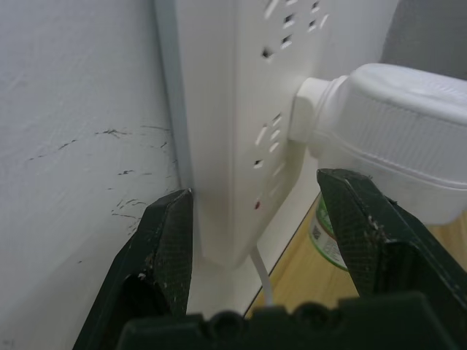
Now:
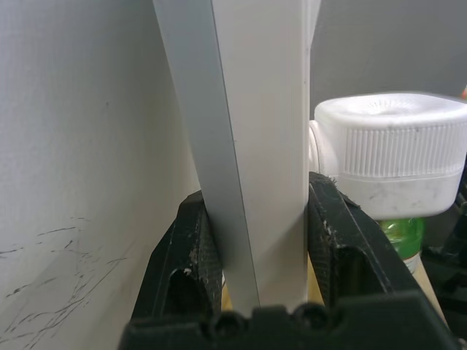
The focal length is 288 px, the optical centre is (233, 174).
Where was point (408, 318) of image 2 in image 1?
on the gripper
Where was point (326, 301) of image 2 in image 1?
on the gripper
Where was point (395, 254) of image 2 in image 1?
on the gripper
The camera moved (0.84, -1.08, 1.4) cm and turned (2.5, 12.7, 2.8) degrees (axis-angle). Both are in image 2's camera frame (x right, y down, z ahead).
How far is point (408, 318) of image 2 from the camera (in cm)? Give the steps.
In image 1: it moves with the camera, so can't triangulate
Depth by eye ≈ 5.4 cm
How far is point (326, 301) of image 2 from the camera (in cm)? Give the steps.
In image 1: it moves with the camera, so can't triangulate
Depth by eye ≈ 6.7 cm
